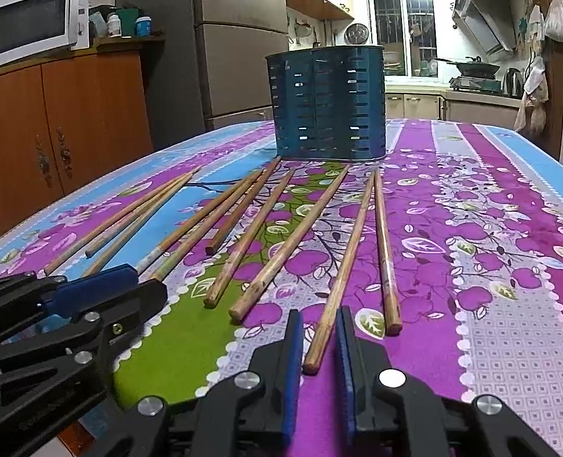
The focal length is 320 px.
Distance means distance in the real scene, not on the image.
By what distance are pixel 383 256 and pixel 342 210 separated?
0.256 feet

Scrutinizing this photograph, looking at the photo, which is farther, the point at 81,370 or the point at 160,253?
the point at 160,253

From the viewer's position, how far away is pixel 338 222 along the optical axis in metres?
0.221

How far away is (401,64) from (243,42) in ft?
9.213

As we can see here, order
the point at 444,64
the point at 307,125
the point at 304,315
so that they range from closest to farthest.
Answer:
the point at 304,315, the point at 307,125, the point at 444,64

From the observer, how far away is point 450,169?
12.17 inches

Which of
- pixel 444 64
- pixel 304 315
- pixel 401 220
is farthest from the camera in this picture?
pixel 444 64

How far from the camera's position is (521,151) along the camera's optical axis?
383 mm

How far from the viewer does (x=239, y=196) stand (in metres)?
0.294

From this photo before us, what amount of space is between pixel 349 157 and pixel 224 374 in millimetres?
303

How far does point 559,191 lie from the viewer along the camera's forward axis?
0.230m

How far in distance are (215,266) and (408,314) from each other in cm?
11.6

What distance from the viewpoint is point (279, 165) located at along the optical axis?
38.1cm

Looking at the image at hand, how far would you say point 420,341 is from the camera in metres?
0.112

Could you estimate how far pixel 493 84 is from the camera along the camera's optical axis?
164.1cm

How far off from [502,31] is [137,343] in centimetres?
250.8

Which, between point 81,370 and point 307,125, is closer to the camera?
point 81,370

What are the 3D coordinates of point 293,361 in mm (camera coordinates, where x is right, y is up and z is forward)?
(3, -39, 88)

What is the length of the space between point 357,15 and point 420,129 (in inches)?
131.40

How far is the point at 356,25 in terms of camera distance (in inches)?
117.31

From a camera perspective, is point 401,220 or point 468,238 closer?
point 468,238

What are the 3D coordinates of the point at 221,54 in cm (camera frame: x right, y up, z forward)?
(-22.9, 61.6, 98.4)

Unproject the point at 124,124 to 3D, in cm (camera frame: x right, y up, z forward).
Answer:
(-56.1, 36.7, 97.4)
